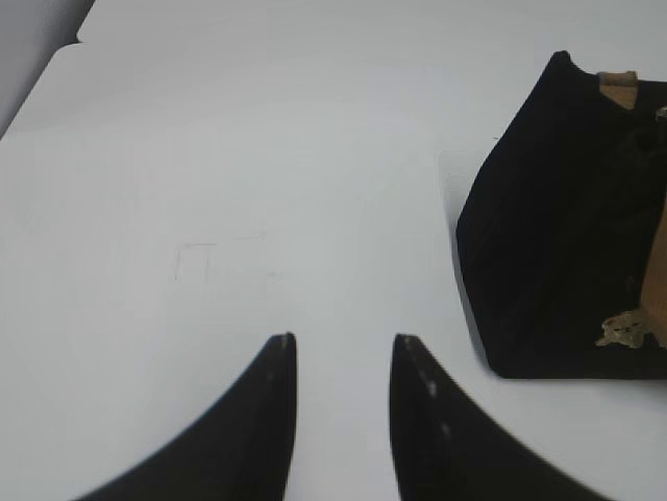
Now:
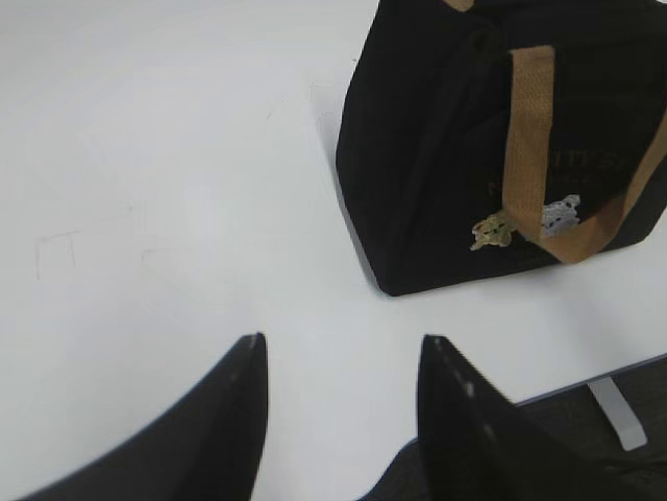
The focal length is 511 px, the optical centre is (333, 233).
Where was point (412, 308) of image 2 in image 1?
[521, 394]
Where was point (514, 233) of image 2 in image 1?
[648, 335]
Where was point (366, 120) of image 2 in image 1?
[499, 196]
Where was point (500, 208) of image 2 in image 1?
[637, 306]
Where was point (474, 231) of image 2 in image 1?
[604, 325]
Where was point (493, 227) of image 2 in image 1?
[626, 324]
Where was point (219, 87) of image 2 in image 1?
[355, 146]
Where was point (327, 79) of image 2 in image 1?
[458, 152]
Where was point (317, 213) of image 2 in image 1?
[432, 278]
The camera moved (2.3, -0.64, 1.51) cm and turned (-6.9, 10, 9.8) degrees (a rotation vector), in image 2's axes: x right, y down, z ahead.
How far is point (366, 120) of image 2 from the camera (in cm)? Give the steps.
Match in image 1: (499, 196)
Lens distortion: small
Without the rotation = (499, 196) rotated by (6.9, -10, -9.8) degrees = (394, 116)
Shift in x = 394 - 366 = 28 px
Pixels from centre = 394 - 333 = 61 px
Depth = (focal length * move right - pixels from centre * move ahead) / shift = (511 * 2.3 - 61 * 1.51) / 28 = (1175.3 - 92.11) / 28 = 1083.19 / 28 = 38.7 cm
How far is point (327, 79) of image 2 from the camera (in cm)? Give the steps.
Match in image 1: (458, 152)
Lens distortion: small
Without the rotation = (458, 152) rotated by (6.9, -10, -9.8) degrees = (348, 78)
Shift in x = 348 - 327 = 21 px
Pixels from centre = 348 - 333 = 15 px
Depth = (focal length * move right - pixels from centre * move ahead) / shift = (511 * 2.3 - 15 * 1.51) / 21 = (1175.3 - 22.65) / 21 = 1152.65 / 21 = 54.9 cm
